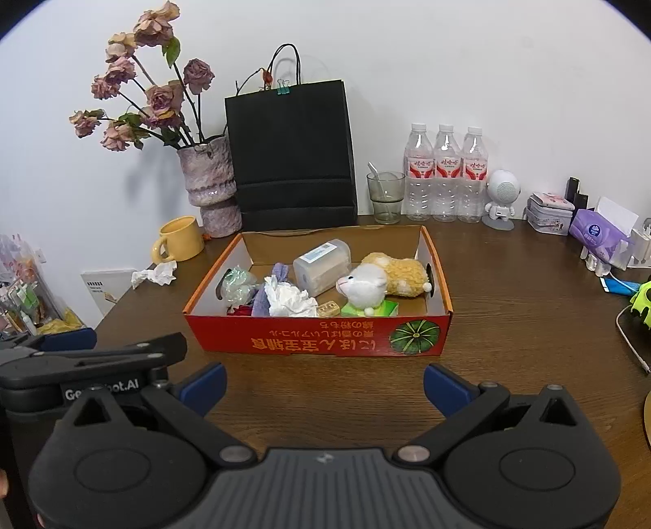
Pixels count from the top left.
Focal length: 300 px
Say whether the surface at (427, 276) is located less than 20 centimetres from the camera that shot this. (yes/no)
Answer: no
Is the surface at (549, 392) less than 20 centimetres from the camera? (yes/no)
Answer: yes
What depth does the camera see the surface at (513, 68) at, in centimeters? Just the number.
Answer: 43.4
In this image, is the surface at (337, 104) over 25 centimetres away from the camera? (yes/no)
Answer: yes
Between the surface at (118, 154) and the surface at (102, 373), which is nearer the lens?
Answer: surface at (102, 373)
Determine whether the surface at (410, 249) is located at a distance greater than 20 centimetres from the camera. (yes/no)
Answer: yes
